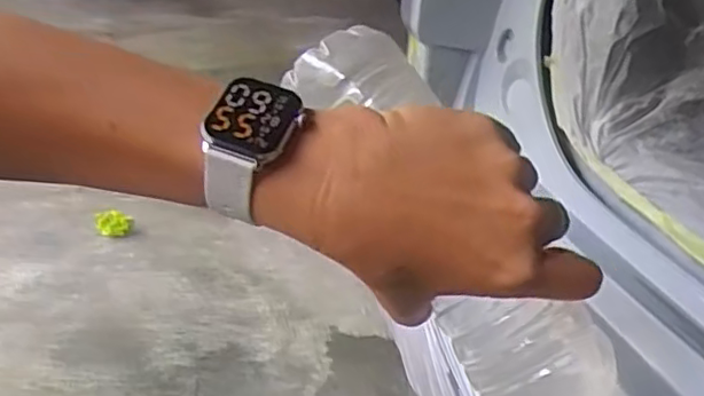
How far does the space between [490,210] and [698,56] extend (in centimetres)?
33.2

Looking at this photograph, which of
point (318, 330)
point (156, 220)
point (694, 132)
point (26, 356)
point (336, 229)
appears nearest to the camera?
point (336, 229)

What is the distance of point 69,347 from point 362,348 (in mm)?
564

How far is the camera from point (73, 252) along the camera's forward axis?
1.655 metres

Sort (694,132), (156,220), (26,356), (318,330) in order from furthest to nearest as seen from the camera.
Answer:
(156,220) → (318,330) → (26,356) → (694,132)

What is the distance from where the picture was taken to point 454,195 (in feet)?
1.032

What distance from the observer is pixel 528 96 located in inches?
26.31

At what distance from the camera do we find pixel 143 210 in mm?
1758

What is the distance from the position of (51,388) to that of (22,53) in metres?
1.098

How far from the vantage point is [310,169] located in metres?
0.317

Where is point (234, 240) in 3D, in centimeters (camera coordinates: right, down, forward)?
(-28.2, 10.3, 173.4)

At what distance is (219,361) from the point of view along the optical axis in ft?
4.565

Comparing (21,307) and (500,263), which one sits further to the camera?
(21,307)

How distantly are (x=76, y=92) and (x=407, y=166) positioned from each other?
150 millimetres

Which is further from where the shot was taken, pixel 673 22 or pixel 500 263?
pixel 673 22

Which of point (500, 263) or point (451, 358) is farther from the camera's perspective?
point (451, 358)

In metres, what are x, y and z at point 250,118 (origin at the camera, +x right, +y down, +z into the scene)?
(-0.045, -0.035, 0.319)

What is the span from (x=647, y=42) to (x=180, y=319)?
116.8 centimetres

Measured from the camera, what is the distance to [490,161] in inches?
12.62

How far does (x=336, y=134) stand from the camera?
1.072 ft

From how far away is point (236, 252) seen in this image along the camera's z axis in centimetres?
170.9

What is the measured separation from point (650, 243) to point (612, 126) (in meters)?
0.100

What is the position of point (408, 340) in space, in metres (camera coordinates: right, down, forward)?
(0.053, 0.133, 0.672)
